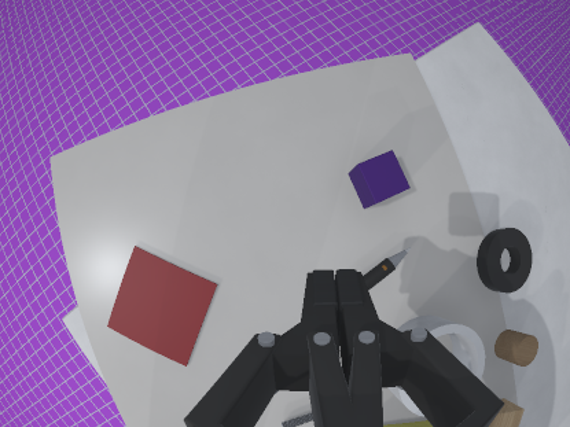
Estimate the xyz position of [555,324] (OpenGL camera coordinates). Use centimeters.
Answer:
(35.2, -15.3, -30.5)

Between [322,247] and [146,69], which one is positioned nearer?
[322,247]

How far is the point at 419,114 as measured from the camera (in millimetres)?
321

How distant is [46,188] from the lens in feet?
3.58

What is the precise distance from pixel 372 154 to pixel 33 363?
153.2cm

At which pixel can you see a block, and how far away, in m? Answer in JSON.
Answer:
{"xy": [378, 179], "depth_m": 0.271}

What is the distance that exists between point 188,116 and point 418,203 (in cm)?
24.8

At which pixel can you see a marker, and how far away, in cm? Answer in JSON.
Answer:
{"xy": [383, 269], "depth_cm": 28.6}

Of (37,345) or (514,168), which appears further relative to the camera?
(37,345)

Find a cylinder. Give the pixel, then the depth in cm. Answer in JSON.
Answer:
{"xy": [517, 348], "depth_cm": 26.0}

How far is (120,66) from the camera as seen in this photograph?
3.824ft

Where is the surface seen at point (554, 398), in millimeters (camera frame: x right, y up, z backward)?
(373, -271, -293)

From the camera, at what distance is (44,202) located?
3.558 ft

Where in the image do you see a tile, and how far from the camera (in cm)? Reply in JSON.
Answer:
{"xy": [161, 305], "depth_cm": 28.2}

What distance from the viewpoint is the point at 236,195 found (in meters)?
0.30

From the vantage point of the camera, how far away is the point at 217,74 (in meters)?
1.18

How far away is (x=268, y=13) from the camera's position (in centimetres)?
123.0

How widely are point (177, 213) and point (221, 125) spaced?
0.10 metres

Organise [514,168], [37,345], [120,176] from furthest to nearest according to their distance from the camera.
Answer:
[37,345]
[514,168]
[120,176]

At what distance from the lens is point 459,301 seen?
301 millimetres

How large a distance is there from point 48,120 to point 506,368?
1.65 meters
